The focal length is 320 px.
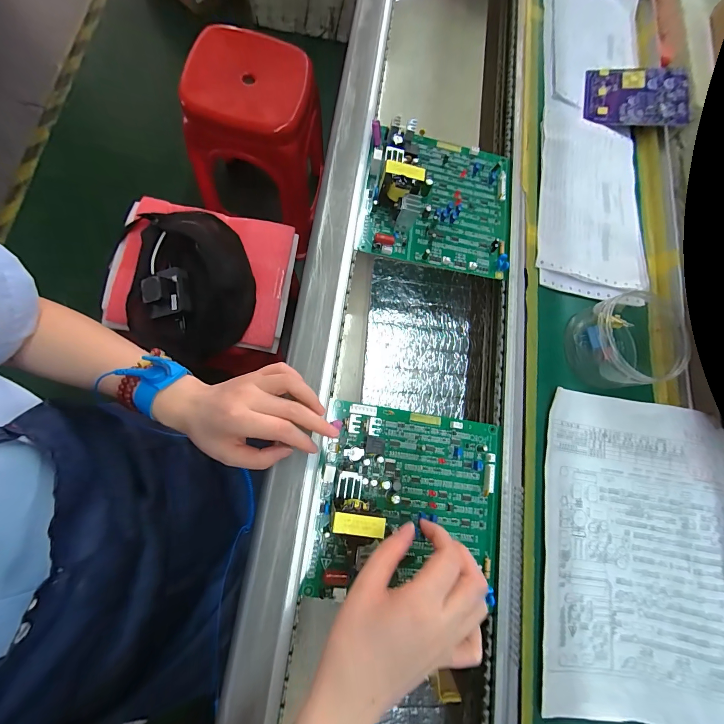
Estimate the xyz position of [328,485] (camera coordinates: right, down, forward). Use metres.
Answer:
(-0.032, 0.119, 0.309)

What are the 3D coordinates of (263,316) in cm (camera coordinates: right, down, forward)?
(-18.5, -8.5, 60.1)

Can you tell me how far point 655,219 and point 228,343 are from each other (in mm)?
673

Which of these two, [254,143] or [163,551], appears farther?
[254,143]

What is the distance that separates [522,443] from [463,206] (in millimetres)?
286

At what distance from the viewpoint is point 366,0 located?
44.7 cm

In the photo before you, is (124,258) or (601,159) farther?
(124,258)

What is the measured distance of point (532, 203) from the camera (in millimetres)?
401

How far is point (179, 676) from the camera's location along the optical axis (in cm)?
35.0

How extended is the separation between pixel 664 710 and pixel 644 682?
0.98 inches

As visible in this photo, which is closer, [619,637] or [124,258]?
[619,637]

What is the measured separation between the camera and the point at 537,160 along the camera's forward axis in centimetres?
40.9

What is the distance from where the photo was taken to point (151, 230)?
564 mm

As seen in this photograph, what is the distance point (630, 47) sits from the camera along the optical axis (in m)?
0.484

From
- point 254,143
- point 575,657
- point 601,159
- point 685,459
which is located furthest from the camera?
point 254,143

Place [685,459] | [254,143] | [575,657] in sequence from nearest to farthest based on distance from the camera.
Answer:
[575,657], [685,459], [254,143]

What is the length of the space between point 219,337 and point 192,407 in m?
0.335

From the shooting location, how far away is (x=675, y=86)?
432mm

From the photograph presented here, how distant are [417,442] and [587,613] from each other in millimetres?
223

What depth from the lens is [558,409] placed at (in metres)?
0.344

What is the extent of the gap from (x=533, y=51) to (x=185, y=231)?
1.975 ft

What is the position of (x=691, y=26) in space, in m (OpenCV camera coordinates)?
(0.490, -0.498, 0.477)

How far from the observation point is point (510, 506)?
32.6 cm
